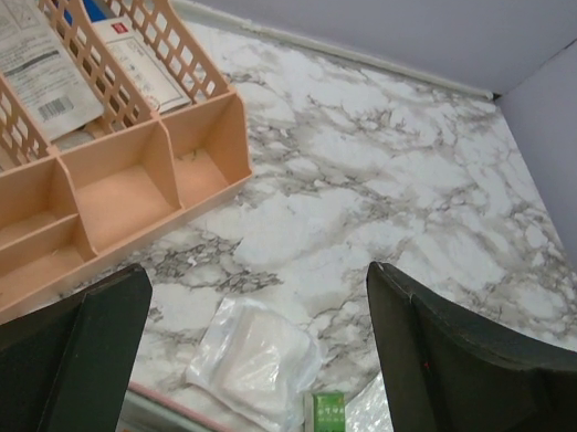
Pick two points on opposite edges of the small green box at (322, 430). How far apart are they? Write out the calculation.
True size ≈ 3.5 cm
Edge pixels: (304, 431), (345, 430)
Size in pixels = √((345 − 304)² + (431 − 430)²) = 41 px
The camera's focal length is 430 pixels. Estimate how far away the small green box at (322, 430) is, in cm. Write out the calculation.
Depth = focal length × true size / size in pixels = 430 × 3.5 / 41 = 36.7 cm
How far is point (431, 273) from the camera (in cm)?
53.0
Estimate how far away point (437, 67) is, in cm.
75.1
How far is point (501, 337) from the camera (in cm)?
8.2
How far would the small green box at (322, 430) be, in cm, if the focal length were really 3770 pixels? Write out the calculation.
Depth = focal length × true size / size in pixels = 3770 × 3.5 / 41 = 321.8 cm
